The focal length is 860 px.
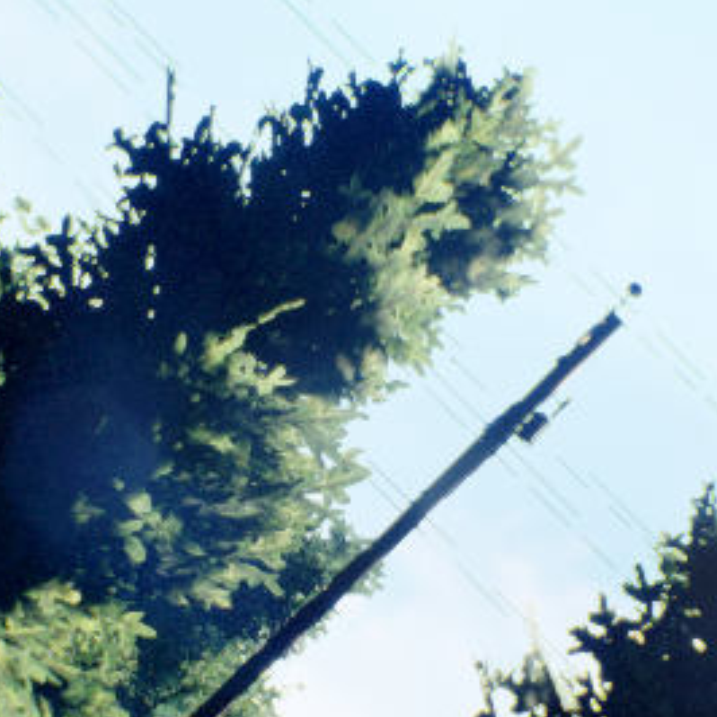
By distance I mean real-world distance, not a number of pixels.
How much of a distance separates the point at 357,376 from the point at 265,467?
99.5 inches

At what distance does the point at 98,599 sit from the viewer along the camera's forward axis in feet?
20.8

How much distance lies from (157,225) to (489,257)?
301 centimetres

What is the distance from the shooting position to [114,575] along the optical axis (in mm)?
5879

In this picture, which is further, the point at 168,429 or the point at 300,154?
the point at 300,154

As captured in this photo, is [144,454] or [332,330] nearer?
[144,454]

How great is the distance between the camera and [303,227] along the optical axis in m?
8.27

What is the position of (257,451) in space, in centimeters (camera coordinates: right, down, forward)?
(-83, 77, 687)

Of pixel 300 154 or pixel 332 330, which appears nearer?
pixel 332 330

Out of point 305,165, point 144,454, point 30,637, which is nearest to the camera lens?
point 30,637

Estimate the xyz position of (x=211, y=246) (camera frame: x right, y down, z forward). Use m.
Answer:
(-1.19, -0.84, 6.99)

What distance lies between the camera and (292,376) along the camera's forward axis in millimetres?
7534

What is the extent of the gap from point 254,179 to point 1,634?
4.07 metres

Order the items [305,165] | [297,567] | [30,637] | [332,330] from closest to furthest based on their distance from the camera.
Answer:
[30,637], [332,330], [305,165], [297,567]

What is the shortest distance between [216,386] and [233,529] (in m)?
1.70

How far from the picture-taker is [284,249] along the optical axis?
22.6 feet

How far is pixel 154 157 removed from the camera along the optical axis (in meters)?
7.48

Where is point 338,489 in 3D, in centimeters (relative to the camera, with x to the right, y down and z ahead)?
(-18, 106, 677)

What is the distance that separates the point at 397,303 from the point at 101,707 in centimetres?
389

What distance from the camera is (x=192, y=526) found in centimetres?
687

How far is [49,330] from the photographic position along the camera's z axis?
605cm

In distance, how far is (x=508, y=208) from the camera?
8.07 meters

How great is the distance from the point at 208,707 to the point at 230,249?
189 inches
